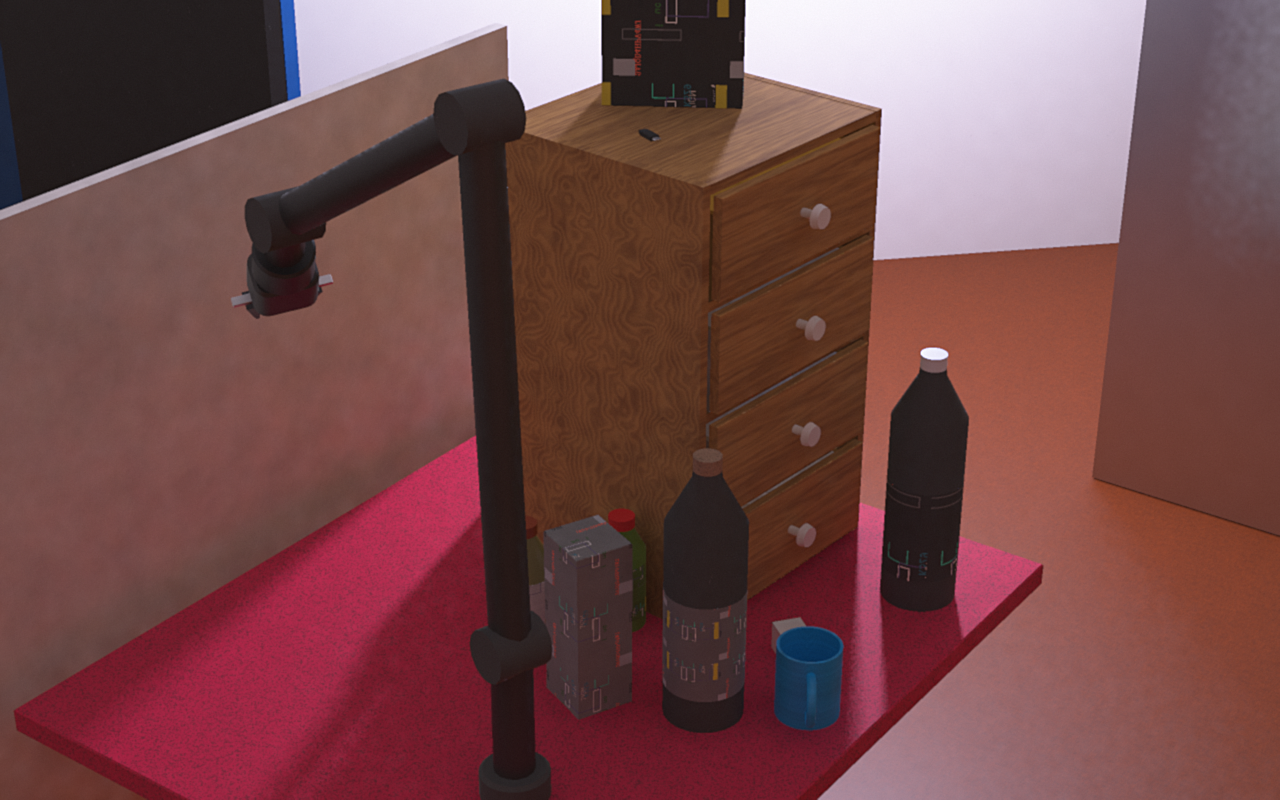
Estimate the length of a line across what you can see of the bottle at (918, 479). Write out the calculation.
Physical size ≈ 8.5 cm
Endpoints: (887, 477), (963, 482)
Apparent size = √((963 − 887)² + (482 − 477)²) = 76 px
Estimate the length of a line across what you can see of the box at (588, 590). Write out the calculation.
Physical size ≈ 21.5 cm
Endpoints: (587, 518), (591, 715)
Apparent size = √((591 − 587)² + (715 − 518)²) = 197 px
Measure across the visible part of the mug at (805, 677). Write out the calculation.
Physical size ≈ 6.9 cm
Endpoints: (775, 676), (841, 679)
Apparent size = √((841 − 775)² + (679 − 676)²) = 66 px
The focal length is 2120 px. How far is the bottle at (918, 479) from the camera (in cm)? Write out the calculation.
Distance = focal length × physical size / apparent size = 2120 × 8.5 / 76 = 237.1 cm
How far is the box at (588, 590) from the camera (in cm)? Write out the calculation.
Distance = focal length × physical size / apparent size = 2120 × 21.5 / 197 = 231.4 cm
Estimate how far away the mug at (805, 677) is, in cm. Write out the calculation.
Distance = focal length × physical size / apparent size = 2120 × 6.9 / 66 = 221.6 cm
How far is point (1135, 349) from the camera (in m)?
4.108
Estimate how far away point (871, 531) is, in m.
2.622
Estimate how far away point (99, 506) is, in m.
2.385
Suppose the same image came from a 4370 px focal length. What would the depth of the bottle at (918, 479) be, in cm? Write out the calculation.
Distance = focal length × physical size / apparent size = 4370 × 8.5 / 76 = 488.8 cm
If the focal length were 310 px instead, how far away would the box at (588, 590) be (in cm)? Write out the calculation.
Distance = focal length × physical size / apparent size = 310 × 21.5 / 197 = 33.8 cm
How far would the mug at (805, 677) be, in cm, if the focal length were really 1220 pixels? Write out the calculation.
Distance = focal length × physical size / apparent size = 1220 × 6.9 / 66 = 127.5 cm
